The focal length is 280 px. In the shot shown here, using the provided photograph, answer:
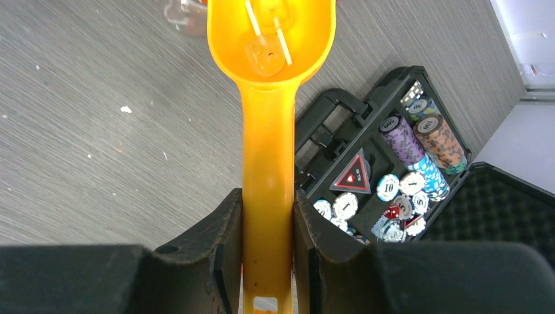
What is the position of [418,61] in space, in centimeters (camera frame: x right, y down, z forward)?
(22.9, -15.8, 44.5)

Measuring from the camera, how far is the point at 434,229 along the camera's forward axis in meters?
0.459

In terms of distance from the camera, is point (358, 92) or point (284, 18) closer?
point (284, 18)

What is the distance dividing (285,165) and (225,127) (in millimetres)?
246

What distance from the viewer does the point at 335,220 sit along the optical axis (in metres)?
0.398

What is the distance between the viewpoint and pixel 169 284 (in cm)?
4.5

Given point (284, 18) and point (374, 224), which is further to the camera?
point (374, 224)

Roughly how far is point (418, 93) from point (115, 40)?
0.370m

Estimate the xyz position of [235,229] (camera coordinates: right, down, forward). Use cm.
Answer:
(-1.3, 2.3, 9.6)

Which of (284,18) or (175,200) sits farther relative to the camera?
(175,200)

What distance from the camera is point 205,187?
361 mm

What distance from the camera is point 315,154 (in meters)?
0.398

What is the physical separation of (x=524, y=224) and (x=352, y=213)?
0.265 meters

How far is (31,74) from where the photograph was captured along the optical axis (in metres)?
0.269

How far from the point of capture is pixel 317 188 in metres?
0.362

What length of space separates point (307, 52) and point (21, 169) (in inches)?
12.51

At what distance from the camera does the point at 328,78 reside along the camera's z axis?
0.392 meters

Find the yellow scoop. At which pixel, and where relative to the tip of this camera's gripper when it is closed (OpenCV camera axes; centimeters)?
(270,33), offset (0.1, -7.8, -1.6)
